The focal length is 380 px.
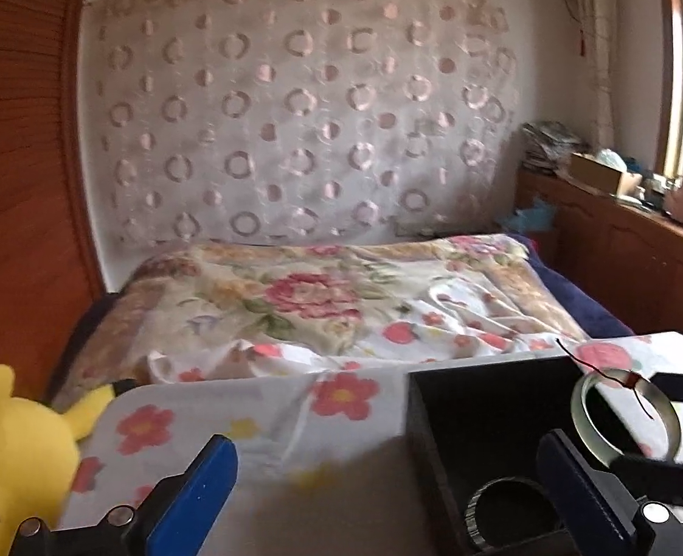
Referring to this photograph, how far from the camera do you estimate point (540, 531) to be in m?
0.160

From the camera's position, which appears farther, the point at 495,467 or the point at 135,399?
the point at 135,399

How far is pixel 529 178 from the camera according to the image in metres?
1.933

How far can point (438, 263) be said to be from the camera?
4.029 feet

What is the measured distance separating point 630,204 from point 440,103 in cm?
110.1

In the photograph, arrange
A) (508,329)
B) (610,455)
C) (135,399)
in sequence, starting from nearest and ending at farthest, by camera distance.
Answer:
(610,455) < (135,399) < (508,329)

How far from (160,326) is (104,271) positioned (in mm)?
1472

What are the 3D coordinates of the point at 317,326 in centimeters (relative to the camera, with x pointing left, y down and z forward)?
(5.8, 11.5, 88.6)

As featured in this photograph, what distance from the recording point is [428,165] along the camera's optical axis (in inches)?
77.91

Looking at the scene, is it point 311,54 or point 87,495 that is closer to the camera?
point 87,495

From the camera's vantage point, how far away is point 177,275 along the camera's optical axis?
3.588 ft

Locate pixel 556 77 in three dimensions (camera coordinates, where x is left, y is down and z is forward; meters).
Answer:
(-1.264, -1.311, 1.812)

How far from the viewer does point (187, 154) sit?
70.08 inches

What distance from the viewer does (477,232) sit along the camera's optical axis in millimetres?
2114

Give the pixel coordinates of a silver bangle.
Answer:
[502,511]

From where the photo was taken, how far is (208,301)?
991mm

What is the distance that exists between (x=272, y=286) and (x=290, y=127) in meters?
1.081

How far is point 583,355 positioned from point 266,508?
326 mm
